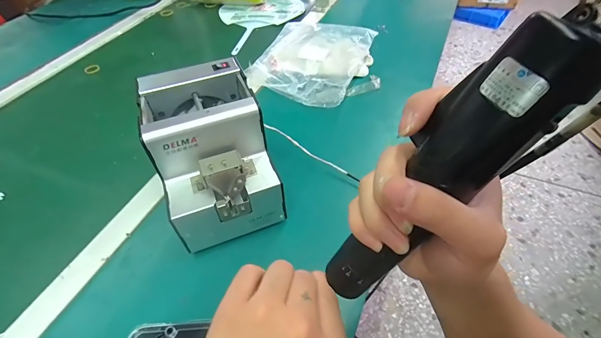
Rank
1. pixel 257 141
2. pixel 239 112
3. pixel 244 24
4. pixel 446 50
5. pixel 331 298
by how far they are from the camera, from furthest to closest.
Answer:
1. pixel 446 50
2. pixel 244 24
3. pixel 257 141
4. pixel 239 112
5. pixel 331 298

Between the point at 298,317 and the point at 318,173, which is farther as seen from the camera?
the point at 318,173

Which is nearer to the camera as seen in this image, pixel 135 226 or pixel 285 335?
pixel 285 335

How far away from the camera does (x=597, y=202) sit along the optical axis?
1.327m

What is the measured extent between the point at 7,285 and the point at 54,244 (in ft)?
0.212

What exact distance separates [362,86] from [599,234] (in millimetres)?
1294

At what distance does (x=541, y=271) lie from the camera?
1.155m

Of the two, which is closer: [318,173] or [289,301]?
[289,301]

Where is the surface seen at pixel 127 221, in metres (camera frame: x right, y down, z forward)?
(-0.231, 0.071, 0.426)

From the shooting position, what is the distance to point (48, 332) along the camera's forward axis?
336 millimetres

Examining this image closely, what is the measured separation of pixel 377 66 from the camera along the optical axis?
0.647 m

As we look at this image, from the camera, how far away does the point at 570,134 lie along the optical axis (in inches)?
7.38

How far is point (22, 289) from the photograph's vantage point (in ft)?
1.296

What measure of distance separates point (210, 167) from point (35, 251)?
0.292 metres

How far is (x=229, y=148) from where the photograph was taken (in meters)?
0.366

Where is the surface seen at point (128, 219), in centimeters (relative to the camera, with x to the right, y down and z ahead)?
(-23.2, 6.8, 42.9)

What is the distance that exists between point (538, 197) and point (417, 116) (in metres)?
1.539

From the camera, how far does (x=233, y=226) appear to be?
1.240 feet

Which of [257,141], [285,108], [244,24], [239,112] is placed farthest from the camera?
[244,24]

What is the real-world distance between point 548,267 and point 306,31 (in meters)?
1.205

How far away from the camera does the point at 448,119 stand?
157 millimetres

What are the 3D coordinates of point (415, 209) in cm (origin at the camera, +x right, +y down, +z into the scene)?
(5.3, 1.9, 14.8)

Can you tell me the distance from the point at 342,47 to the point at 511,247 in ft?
3.465
